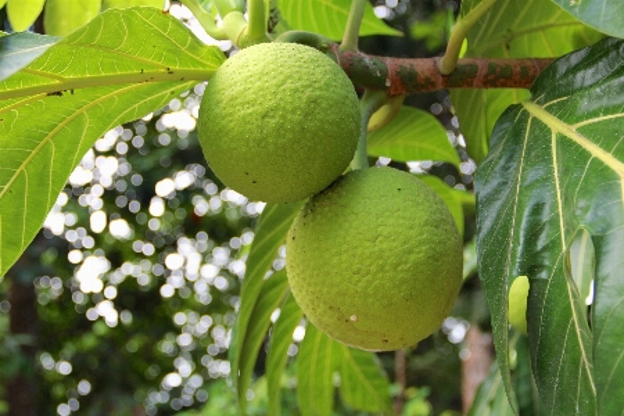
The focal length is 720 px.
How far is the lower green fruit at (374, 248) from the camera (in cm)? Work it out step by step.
Endpoints: (374, 167), (374, 351)
Real size: about 20.4 cm
Size in the image = 351 - 167 = 184 px
Distance = focal length * real size / size in the image = 720 * 20.4 / 184 = 79.8 cm
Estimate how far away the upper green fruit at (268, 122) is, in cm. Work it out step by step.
Endpoints: (197, 121), (361, 121)
Real size: about 17.7 cm
Size in the image = 361 - 197 = 164 px
Distance = focal length * real size / size in the image = 720 * 17.7 / 164 = 77.7 cm
